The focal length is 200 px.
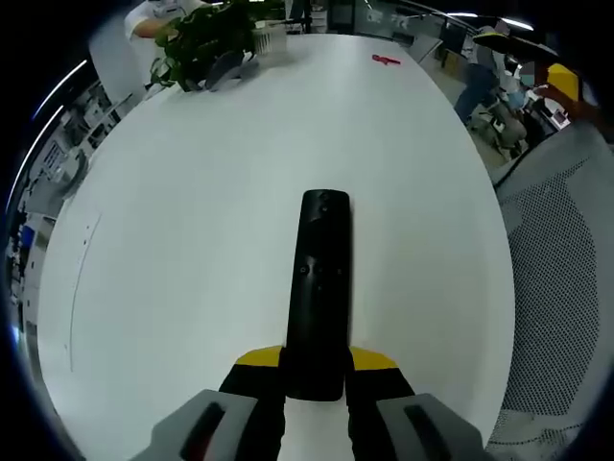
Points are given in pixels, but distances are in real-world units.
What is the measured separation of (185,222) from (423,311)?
0.715 ft

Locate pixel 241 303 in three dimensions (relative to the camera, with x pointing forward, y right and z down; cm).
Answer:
(13.6, -5.5, 4.0)

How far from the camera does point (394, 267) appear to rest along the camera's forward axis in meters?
0.143

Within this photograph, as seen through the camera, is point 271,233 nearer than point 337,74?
Yes

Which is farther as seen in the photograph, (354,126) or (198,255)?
(354,126)

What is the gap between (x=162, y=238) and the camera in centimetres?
15.9

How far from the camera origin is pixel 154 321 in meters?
0.128

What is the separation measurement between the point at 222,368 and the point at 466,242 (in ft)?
0.745

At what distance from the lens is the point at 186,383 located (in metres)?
0.109

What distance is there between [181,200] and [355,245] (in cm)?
17.9

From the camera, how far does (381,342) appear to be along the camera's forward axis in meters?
0.123

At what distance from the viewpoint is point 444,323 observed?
124 millimetres

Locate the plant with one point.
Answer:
(206, 38)

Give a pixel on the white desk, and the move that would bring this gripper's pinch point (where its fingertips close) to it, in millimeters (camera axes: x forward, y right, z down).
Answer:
(192,240), offset (32, -108, -56)

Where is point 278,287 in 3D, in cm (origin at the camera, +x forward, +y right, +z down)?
(14.0, -2.7, 2.9)

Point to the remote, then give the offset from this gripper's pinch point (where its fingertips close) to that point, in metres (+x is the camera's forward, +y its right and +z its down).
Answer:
(318, 293), offset (-0.007, 0.004, -0.023)

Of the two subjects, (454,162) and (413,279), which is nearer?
(413,279)

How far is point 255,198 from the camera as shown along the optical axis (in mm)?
170

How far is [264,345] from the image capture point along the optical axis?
124 mm

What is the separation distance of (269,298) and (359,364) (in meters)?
0.079
